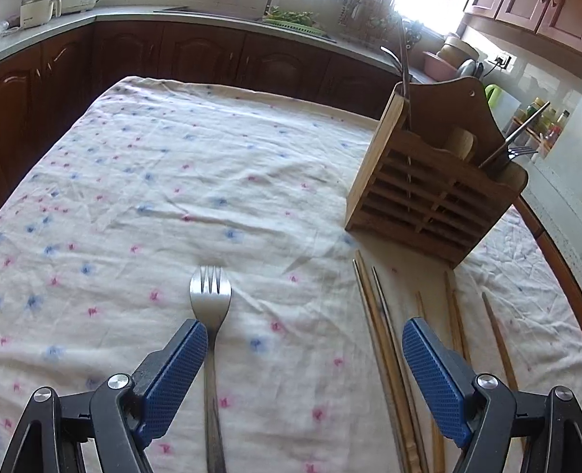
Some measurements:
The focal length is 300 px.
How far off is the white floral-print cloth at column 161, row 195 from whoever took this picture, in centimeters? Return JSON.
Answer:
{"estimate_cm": 25.4}
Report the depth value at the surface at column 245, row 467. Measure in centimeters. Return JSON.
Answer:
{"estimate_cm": 12.8}
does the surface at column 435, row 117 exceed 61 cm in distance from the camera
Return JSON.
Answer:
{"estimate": false}
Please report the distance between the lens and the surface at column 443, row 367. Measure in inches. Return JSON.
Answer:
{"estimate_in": 3.1}
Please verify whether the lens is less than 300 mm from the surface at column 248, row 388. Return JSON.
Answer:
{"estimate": true}
